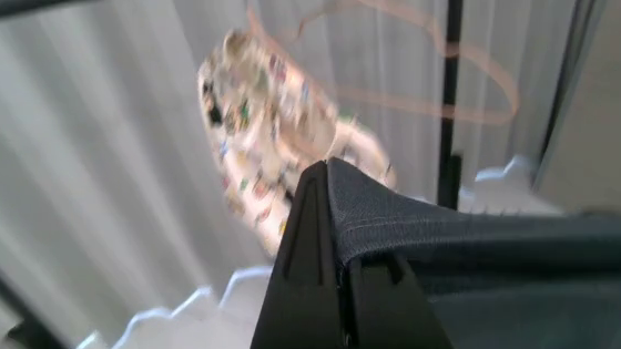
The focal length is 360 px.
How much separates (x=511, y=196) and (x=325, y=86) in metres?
1.02

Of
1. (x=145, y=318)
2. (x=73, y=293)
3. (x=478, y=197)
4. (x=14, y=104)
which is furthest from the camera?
(x=478, y=197)

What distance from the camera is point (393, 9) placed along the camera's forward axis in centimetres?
113.7

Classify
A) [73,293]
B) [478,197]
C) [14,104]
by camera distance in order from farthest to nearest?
[478,197], [73,293], [14,104]

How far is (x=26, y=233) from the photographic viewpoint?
1.01m

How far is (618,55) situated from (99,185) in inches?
66.31

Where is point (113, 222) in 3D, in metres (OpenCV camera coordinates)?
(-0.623, 0.151, 1.112)

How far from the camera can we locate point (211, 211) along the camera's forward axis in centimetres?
125.4

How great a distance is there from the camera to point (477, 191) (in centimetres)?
165.9

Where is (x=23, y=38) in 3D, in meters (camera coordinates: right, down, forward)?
(-0.670, -0.319, 0.816)

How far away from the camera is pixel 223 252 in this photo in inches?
53.34

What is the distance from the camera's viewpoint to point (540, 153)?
5.713 feet

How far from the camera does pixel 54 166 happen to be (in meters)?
0.97

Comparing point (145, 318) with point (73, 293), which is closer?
point (73, 293)

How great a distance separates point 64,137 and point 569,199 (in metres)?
1.79

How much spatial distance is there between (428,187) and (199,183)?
95.7cm

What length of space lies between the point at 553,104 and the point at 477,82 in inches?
20.19

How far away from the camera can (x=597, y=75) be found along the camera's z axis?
1288 millimetres

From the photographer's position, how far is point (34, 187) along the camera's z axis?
3.212 feet

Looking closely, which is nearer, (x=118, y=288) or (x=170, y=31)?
(x=170, y=31)

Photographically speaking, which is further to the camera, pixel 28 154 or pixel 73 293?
pixel 73 293

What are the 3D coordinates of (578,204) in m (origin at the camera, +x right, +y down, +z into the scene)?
(1.052, 0.119, 1.439)

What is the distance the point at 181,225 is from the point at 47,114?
50.9 centimetres
